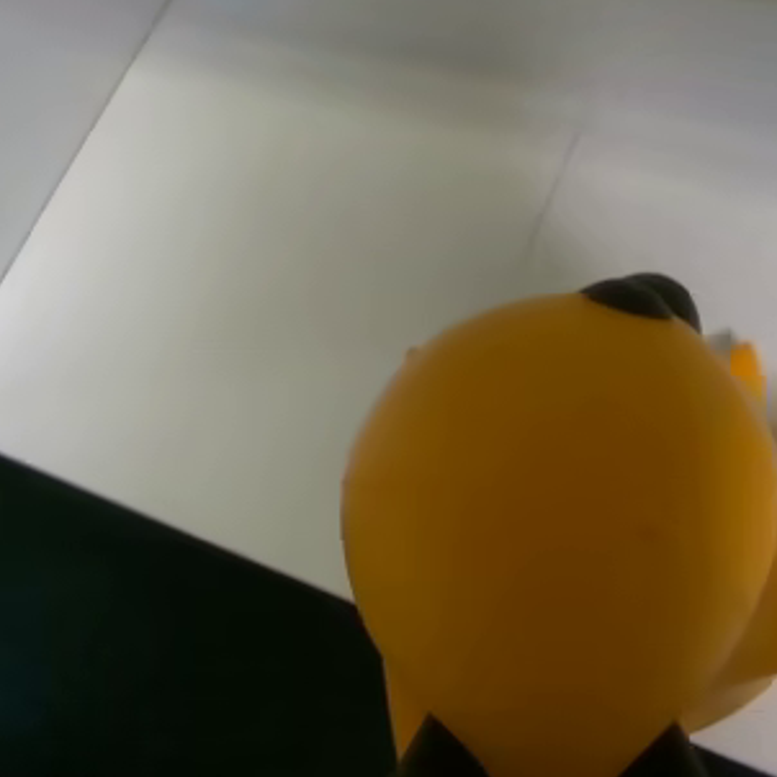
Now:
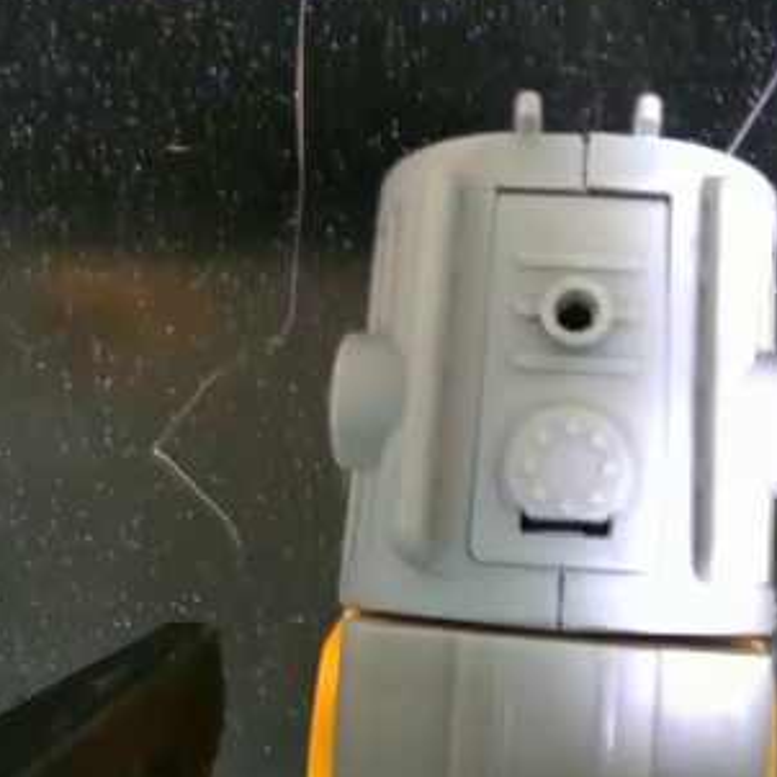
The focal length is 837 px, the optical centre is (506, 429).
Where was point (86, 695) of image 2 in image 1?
on the gripper
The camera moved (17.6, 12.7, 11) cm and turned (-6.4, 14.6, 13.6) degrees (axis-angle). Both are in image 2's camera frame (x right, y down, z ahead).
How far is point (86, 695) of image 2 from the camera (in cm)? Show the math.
In image 1: it moves with the camera, so can't triangulate
Depth: about 7.7 cm
